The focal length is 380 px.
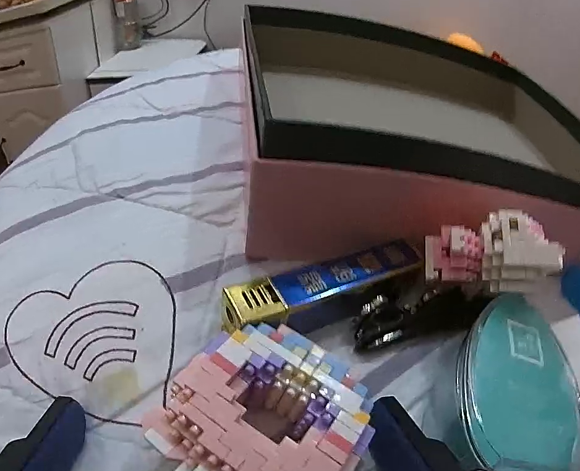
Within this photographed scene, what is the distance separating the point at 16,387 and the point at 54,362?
16 millimetres

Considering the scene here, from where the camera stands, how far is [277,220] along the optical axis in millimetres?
141

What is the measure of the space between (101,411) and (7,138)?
1.239 m

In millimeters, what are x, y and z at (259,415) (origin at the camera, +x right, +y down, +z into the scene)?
(-7, 46, 90)

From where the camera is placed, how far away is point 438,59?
1.056 ft

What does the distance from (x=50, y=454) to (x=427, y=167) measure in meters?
0.147

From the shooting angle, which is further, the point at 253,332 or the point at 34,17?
the point at 34,17

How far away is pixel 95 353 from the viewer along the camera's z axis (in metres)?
0.107

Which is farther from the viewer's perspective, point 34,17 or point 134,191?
point 34,17

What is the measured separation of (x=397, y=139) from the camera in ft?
0.408

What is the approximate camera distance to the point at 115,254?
0.452 ft

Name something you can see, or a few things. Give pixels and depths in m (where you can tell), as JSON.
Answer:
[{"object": "bed", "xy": [109, 185], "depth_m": 0.167}, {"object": "brick model", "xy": [263, 432]}]

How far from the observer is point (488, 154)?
0.130 metres

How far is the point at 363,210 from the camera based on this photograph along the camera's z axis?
14.2cm

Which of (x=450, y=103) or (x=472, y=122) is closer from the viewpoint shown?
(x=472, y=122)

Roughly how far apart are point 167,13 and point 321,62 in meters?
1.189

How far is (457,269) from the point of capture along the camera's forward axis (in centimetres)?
12.8

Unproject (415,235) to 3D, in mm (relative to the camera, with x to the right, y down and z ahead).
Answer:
(52, -1, 153)
